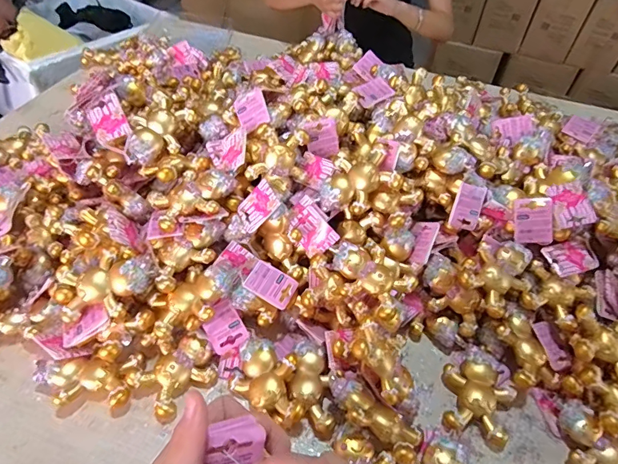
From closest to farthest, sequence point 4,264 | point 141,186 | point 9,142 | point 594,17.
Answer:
point 4,264 < point 141,186 < point 9,142 < point 594,17

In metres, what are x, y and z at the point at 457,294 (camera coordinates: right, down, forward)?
(0.195, 0.082, 0.557)

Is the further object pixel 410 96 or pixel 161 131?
pixel 410 96

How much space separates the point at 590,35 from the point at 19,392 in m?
2.479

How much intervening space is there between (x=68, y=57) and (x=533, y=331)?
1.215 meters

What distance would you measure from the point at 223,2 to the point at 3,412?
1.988 meters

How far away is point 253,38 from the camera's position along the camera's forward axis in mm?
1231

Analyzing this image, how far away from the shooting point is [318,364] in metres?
0.523

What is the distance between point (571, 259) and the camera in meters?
0.559

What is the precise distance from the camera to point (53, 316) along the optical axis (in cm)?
53.6

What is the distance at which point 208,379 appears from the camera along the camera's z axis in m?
0.509

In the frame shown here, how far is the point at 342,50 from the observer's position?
1.076 metres

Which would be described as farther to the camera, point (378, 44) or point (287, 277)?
point (378, 44)

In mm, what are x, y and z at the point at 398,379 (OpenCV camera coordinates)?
(103, 170, 490)

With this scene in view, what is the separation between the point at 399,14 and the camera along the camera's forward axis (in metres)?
1.041

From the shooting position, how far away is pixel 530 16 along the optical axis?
6.608 feet

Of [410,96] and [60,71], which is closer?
[410,96]

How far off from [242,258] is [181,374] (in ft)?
0.517

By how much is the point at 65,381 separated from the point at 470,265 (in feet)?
1.691

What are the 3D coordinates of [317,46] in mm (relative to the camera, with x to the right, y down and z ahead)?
(23, -473, 1080)

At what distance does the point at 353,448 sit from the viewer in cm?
45.6

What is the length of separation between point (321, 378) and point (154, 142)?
395 mm

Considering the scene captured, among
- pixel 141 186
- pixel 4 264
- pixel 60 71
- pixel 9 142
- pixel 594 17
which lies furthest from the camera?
pixel 594 17
